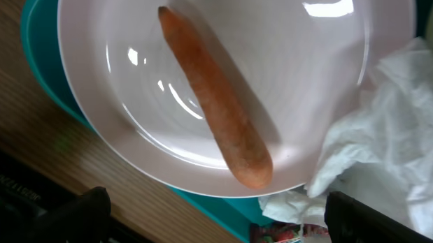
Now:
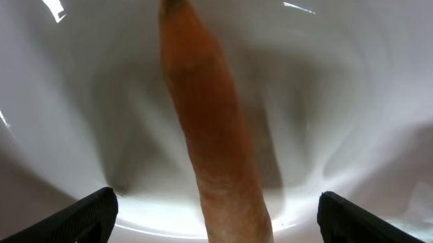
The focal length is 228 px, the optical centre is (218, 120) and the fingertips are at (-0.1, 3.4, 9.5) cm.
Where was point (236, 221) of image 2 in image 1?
[221, 120]
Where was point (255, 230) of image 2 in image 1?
[237, 129]
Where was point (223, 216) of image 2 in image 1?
[214, 119]
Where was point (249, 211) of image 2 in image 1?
[227, 114]
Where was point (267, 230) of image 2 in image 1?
[251, 135]
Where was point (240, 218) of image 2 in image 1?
[223, 118]
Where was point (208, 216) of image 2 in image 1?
[210, 124]
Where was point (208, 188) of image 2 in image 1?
[200, 100]
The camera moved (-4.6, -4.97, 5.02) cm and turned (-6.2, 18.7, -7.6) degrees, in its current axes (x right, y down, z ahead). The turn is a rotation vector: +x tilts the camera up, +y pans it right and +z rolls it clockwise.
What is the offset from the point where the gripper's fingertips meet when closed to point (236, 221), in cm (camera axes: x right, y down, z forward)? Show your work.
Same point in image 1: (221, 120)
Lens distortion: small
Without the rotation = (221, 120) rotated by (6.2, -18.7, 7.6) degrees = (146, 90)
Disparity in y = 90 − 221 = -131 px
Pixels from centre = 90 − 120 = -30 px
Depth = (focal length × move down − pixels from centre × move ahead) ÷ disparity = (228 × (-4.97) − (-30) × 5.02) ÷ (-131) = (-1133.16 − (-150.6)) ÷ (-131) = -982.56 ÷ (-131) = 7.5 cm
Right of the camera = (x − centre x) × depth ÷ focal length = (236 − 218) × 7.5 ÷ 228 = 0.6 cm
Down from the camera = (y − centre y) × depth ÷ focal length = (221 − 120) × 7.5 ÷ 228 = 3.3 cm
Offset = (right, down, depth) − fingertips = (0.6, 3.3, 7.5) − (-0.1, 3.4, 9.5) = (0.7, -0.1, -2.0) cm
Between the fingers? yes
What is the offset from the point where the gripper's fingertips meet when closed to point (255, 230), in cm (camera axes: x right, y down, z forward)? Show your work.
Same point in image 1: (237, 129)
Lens distortion: small
Without the rotation = (237, 129) rotated by (6.2, -18.7, 7.6) degrees = (162, 101)
Disparity in y = 101 − 230 = -129 px
Pixels from centre = 101 − 120 = -19 px
Depth = (focal length × move down − pixels from centre × move ahead) ÷ disparity = (228 × (-4.97) − (-19) × 5.02) ÷ (-129) = (-1133.16 − (-95.38)) ÷ (-129) = -1037.78 ÷ (-129) = 8.0 cm
Right of the camera = (x − centre x) × depth ÷ focal length = (255 − 218) × 8.0 ÷ 228 = 1.3 cm
Down from the camera = (y − centre y) × depth ÷ focal length = (230 − 120) × 8.0 ÷ 228 = 3.9 cm
Offset = (right, down, depth) − fingertips = (1.3, 3.9, 8.0) − (-0.1, 3.4, 9.5) = (1.4, 0.5, -1.5) cm
Between the fingers? yes
